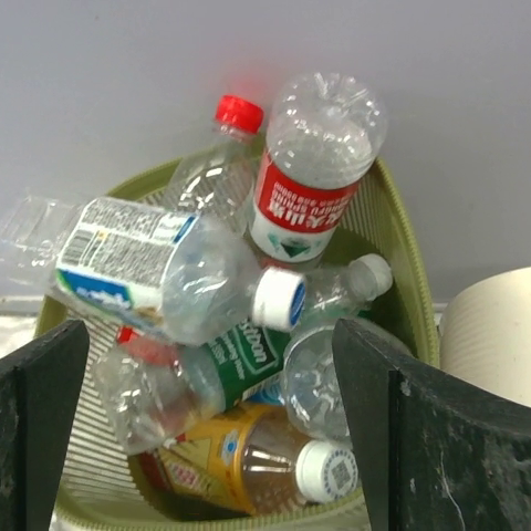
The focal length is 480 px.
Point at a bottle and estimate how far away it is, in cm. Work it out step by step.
Position in the image: (155, 264)
Edge pixels: (131, 323), (160, 208)
Apparent span = √((160 − 131)² + (323 − 208)²) = 119 px
True span ≈ 6.3 cm
Depth = focal length × true span ÷ apparent span = 480 × 6.3 ÷ 119 = 25.4 cm
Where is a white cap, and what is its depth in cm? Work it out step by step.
Position in the image: (279, 290)
Edge pixels: (272, 327), (286, 270)
Apparent span = √((286 − 272)² + (327 − 270)²) = 59 px
True span ≈ 3.0 cm
Depth = focal length × true span ÷ apparent span = 480 × 3.0 ÷ 59 = 24.4 cm
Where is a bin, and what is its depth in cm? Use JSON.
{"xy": [110, 489], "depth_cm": 30.5}
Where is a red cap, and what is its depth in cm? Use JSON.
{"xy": [240, 113], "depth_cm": 31.0}
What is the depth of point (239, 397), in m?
0.293
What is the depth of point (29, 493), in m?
0.105
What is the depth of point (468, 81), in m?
0.284
